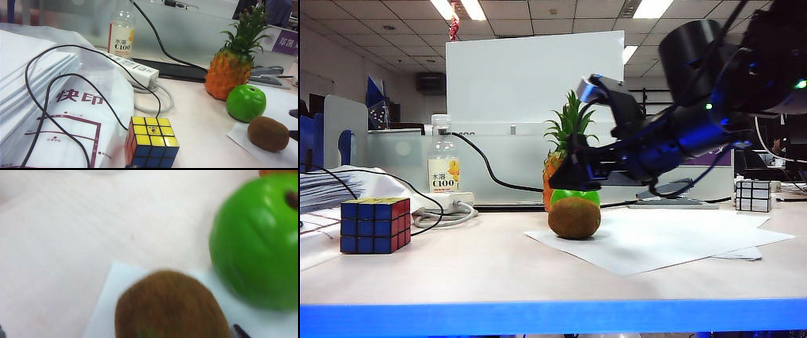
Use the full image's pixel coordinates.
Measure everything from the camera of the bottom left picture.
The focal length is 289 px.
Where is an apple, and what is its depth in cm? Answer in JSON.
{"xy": [277, 242], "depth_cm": 14.5}
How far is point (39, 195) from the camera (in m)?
0.261
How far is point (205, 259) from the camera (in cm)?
20.9
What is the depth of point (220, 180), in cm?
27.2
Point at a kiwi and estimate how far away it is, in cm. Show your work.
Pixel: (172, 324)
Endpoints: (114, 319), (226, 319)
Size in pixels = 226 - 114 = 112 px
Real size ≈ 5.3 cm
Distance = focal length * real size / size in pixels = 289 * 5.3 / 112 = 13.7 cm
